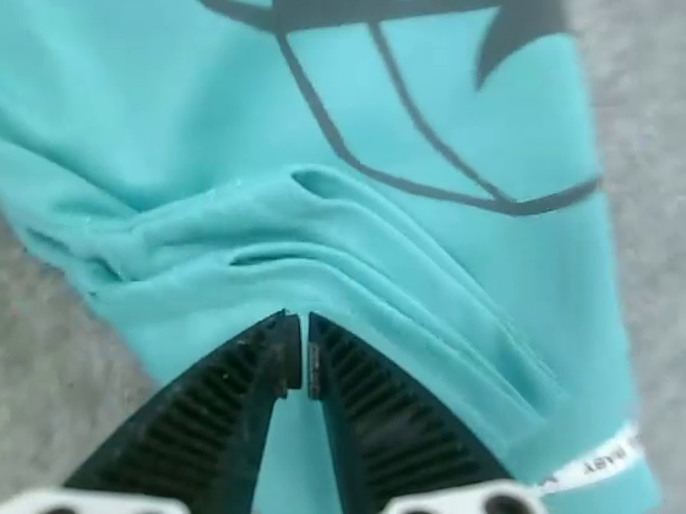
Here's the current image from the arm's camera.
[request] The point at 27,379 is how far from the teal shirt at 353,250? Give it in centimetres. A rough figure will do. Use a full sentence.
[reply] distance from the teal shirt at 353,250 to the point at 27,379 is roughly 10 cm
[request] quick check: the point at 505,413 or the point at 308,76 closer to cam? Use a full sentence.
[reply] Of the point at 505,413 and the point at 308,76, the shallower in depth is the point at 308,76.
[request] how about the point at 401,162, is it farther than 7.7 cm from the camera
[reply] Yes.
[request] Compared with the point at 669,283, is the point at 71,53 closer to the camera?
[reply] Yes.
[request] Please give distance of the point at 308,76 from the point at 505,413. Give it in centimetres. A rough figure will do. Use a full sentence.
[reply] The distance from the point at 308,76 to the point at 505,413 is 11 cm.
